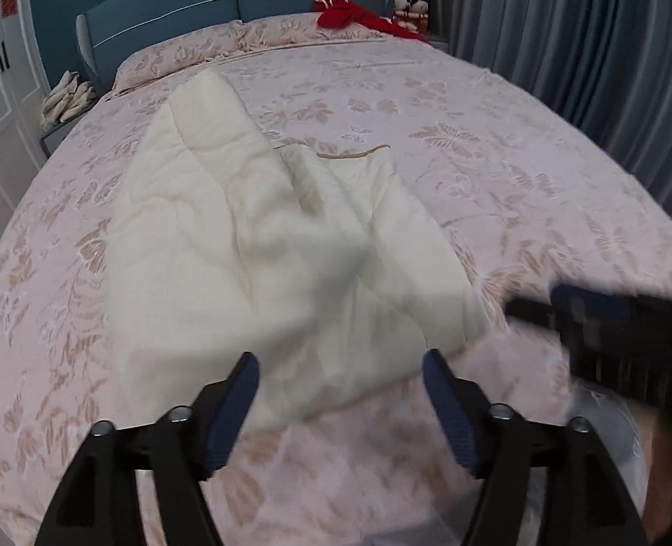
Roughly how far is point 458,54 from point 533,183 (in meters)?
1.675

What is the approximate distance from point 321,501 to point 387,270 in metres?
0.191

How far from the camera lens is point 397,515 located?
16.8 centimetres

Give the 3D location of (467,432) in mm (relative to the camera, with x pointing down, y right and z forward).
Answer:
(45, 37, 68)

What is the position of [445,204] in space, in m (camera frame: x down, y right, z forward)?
(-0.090, 0.144, 0.362)

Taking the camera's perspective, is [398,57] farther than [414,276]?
Yes

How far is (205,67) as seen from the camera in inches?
37.11

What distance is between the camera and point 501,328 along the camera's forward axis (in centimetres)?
25.3

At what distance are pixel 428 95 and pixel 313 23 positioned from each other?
3.096ft

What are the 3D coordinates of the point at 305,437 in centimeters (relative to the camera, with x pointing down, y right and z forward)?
(13.0, -2.4, 20.6)

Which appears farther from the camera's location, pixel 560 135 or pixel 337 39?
pixel 337 39

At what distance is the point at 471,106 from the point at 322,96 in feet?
1.217

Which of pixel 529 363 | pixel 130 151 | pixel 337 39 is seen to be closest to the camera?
pixel 529 363

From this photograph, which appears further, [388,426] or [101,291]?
[101,291]

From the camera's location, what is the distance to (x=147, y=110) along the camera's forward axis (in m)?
0.676

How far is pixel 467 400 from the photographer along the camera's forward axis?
0.257ft

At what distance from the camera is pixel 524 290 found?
0.907 feet

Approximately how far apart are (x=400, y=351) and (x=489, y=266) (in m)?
0.161

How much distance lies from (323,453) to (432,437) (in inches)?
3.49

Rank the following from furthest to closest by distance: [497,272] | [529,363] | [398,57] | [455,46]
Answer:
1. [455,46]
2. [398,57]
3. [497,272]
4. [529,363]

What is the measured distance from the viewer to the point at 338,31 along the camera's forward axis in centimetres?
108.6

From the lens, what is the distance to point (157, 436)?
2.37 inches

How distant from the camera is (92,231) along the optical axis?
36.4 centimetres
